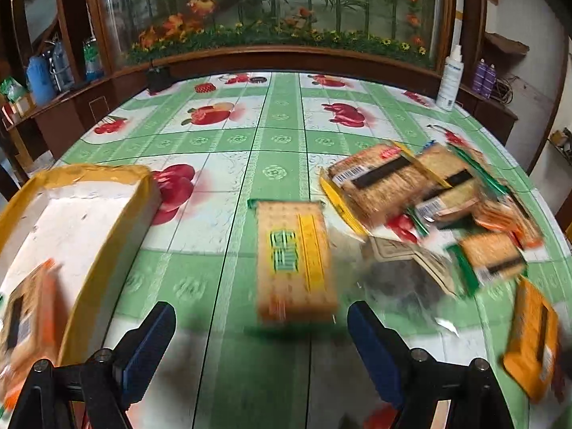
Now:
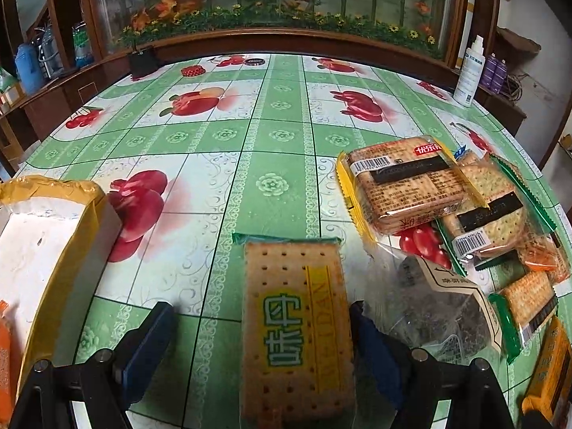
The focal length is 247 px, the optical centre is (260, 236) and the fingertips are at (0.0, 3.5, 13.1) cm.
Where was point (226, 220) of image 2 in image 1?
[242, 195]
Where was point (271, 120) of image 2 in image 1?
[273, 128]
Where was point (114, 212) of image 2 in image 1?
[158, 190]
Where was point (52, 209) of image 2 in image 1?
[97, 191]
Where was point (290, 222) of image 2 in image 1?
[288, 195]
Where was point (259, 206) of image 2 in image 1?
[266, 186]
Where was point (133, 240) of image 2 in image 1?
[171, 210]
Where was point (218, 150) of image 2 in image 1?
[233, 150]
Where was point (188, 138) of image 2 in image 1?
[208, 142]
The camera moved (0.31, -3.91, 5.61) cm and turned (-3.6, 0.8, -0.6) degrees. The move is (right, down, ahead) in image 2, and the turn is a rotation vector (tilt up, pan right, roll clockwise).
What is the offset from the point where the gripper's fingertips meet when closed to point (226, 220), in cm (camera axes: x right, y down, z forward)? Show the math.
Match in image 1: (242, 195)
Lens distortion: small
Without the rotation = (242, 195) rotated by (3.6, -0.8, 0.6) degrees = (239, 179)
Shift in y = 179 - 220 = -41 px
Pixels from centre = 179 - 236 = -57 px
Depth = (focal length · move down - pixels from centre · move ahead) / shift = (247 · (-3.91) - (-57) · 5.61) / (-41) = (-965.77 - (-319.77)) / (-41) = -646 / (-41) = 15.8 cm
Right of the camera = (x - centre x) · depth / focal length = (226 - 260) · 15.8 / 247 = -2.2 cm
Down from the camera = (y - centre y) · depth / focal length = (220 - 236) · 15.8 / 247 = -1.0 cm
Offset = (right, down, depth) - fingertips = (-2.2, -1.0, 15.8) - (0.0, 3.5, 13.1) = (-2.2, -4.5, 2.7) cm
Would closing now pinch that exact spot? no
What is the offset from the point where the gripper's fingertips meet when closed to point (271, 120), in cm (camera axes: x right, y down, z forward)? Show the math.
Match in image 1: (273, 128)
Lens distortion: small
Without the rotation = (273, 128) rotated by (3.6, -0.8, 0.6) degrees = (271, 109)
Shift in y = 109 - 120 = -11 px
Pixels from centre = 109 - 236 = -127 px
Depth = (focal length · move down - pixels from centre · move ahead) / shift = (247 · (-3.91) - (-127) · 5.61) / (-11) = (-965.77 - (-712.47)) / (-11) = -253.3 / (-11) = 23.0 cm
Right of the camera ≈ 1.0 cm
Down from the camera ≈ -11.7 cm
Offset = (right, down, depth) - fingertips = (1.0, -11.7, 23.0) - (0.0, 3.5, 13.1) = (1.0, -15.2, 9.9) cm
Would closing now pinch that exact spot? no
